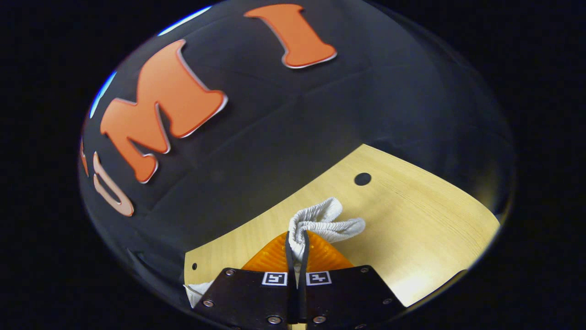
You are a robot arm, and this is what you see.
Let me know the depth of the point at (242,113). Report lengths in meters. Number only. 0.282
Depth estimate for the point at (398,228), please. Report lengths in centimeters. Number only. 18.6
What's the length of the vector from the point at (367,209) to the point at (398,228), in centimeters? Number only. 8.1
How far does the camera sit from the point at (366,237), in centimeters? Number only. 20.8
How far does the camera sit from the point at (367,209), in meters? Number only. 0.254
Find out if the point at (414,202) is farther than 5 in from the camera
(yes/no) Yes.
